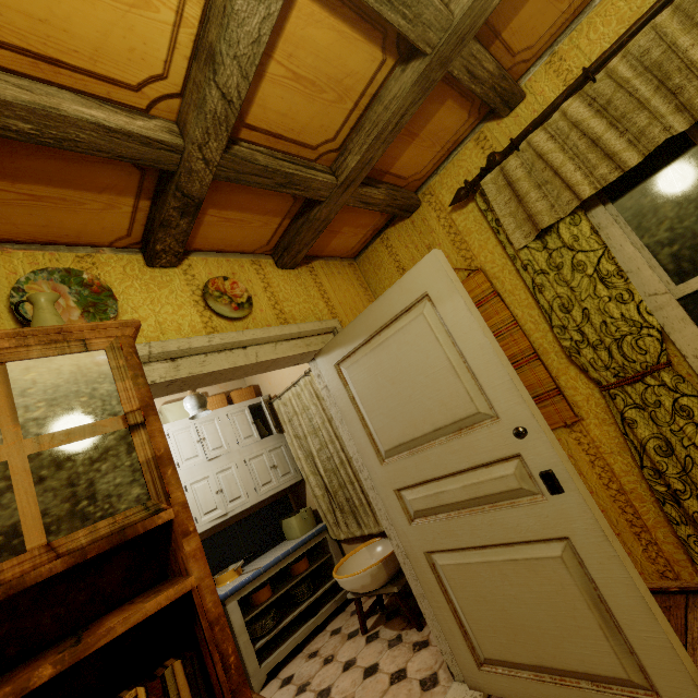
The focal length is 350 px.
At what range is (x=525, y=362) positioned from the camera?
7.36 ft

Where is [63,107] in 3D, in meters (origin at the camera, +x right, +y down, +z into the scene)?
(-0.92, -0.78, 1.13)

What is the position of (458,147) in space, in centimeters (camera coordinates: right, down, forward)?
(74, -136, 236)

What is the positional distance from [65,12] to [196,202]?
2.34ft

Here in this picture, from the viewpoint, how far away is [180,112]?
1374mm

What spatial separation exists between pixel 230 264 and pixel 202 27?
124 centimetres

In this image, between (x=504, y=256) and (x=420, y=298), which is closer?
(x=420, y=298)

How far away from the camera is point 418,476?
6.33 ft

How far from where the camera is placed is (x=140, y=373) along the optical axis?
1.19m

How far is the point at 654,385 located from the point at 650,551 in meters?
0.99

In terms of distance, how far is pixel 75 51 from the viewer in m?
1.09

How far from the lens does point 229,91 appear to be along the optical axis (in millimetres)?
1273

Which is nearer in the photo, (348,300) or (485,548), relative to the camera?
(485,548)

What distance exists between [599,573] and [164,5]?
2.52 m

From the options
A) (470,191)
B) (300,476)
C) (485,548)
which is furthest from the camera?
(300,476)

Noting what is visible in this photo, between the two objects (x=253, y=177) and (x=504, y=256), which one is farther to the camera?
(x=504, y=256)

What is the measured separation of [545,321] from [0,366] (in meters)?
2.49

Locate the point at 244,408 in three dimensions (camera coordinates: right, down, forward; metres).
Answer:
(-1.25, 0.71, 4.18)

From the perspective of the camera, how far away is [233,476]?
3746mm

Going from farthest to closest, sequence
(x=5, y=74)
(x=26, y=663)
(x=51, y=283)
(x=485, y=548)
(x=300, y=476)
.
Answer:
(x=300, y=476)
(x=485, y=548)
(x=51, y=283)
(x=5, y=74)
(x=26, y=663)

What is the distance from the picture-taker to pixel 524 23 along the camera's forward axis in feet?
5.65

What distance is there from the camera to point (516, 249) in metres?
2.04

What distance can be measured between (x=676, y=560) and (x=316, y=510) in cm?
323
